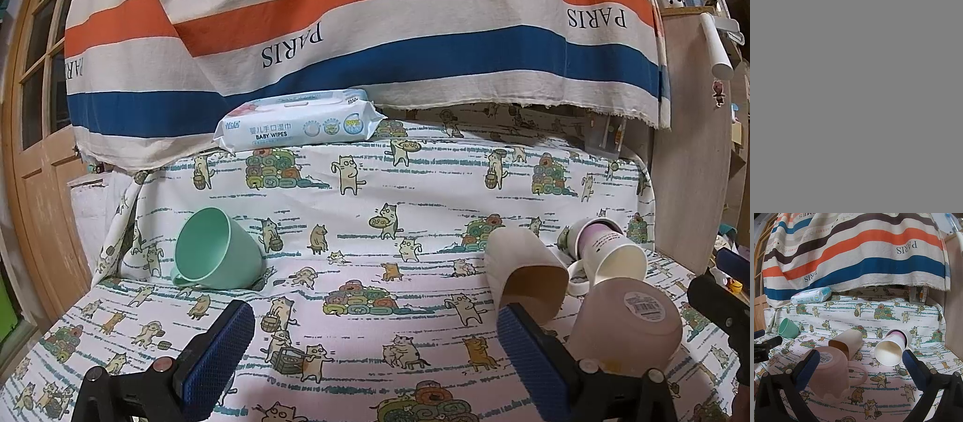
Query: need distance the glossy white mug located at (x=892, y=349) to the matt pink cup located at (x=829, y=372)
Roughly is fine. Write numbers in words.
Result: Twenty-one centimetres
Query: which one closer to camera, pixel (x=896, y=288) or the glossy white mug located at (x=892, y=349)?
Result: The glossy white mug located at (x=892, y=349)
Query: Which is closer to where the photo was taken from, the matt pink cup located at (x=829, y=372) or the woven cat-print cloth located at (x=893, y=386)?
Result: The matt pink cup
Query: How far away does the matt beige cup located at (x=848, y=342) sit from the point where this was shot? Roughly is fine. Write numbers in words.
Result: Twenty-six centimetres
